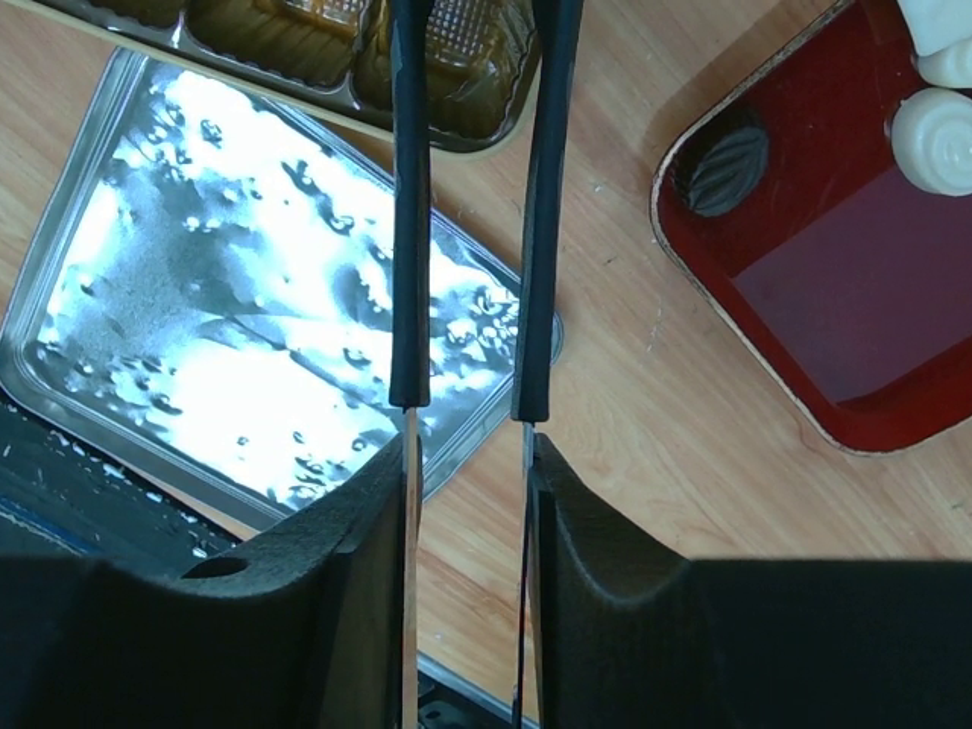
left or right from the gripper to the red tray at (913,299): right
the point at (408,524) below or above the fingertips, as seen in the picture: below
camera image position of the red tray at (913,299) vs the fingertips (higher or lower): higher
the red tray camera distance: 25.1 centimeters
